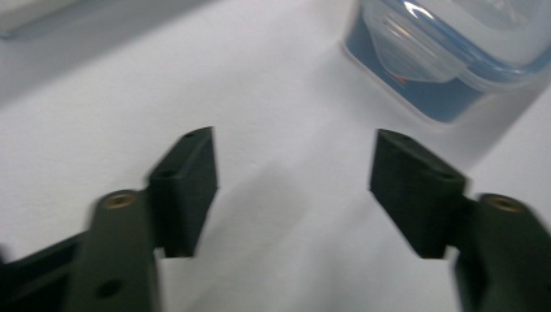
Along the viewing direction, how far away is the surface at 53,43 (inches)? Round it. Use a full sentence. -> The camera sees the surface at 53,43 at a depth of 6 inches.
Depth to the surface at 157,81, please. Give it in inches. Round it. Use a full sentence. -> Seen from the camera, the surface at 157,81 lies at a depth of 6 inches.
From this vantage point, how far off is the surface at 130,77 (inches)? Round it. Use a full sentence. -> Measured from the camera, the surface at 130,77 is 6 inches away.
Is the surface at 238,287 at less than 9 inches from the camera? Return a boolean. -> true
